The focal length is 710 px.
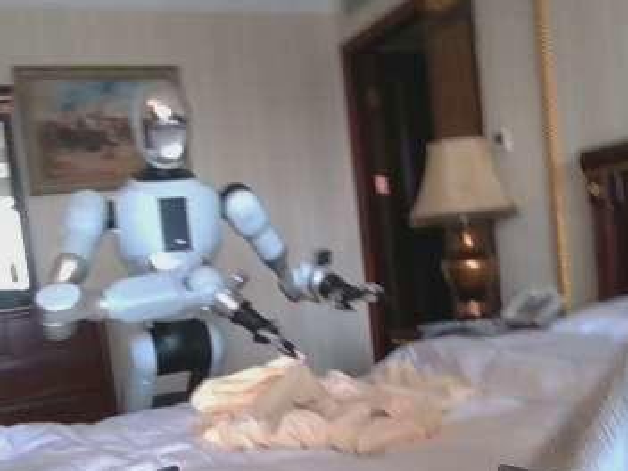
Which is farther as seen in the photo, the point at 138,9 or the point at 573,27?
the point at 138,9

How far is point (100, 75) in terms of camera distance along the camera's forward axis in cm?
359.9

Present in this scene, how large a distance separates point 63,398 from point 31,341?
0.28 m

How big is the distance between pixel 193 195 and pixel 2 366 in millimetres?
1523

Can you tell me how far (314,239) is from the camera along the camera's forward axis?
409.0cm

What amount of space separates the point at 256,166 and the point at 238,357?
105.4 cm

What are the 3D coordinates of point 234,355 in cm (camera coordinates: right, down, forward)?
(-43.5, 66.3, 380.4)

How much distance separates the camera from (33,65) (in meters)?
3.48

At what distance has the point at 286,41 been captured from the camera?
13.373ft

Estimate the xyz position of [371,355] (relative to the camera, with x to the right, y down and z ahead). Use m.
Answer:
(0.346, 0.722, 4.151)

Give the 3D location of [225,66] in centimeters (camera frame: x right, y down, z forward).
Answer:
(-47.7, -89.7, 391.1)

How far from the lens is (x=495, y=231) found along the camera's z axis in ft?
10.10

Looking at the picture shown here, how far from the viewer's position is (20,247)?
3319 mm

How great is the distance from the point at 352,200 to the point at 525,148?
1436mm

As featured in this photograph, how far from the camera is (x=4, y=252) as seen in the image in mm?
3290

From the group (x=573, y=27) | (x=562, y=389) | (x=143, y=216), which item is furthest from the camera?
(x=573, y=27)

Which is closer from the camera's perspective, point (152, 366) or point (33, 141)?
point (152, 366)

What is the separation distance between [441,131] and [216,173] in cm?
124.5

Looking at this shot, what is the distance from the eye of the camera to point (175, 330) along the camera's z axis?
1912 mm

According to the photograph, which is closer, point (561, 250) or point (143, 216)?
point (143, 216)

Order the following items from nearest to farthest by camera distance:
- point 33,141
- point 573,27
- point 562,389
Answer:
point 562,389 → point 573,27 → point 33,141

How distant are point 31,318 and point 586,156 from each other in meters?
2.27

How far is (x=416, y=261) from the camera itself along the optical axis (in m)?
4.06
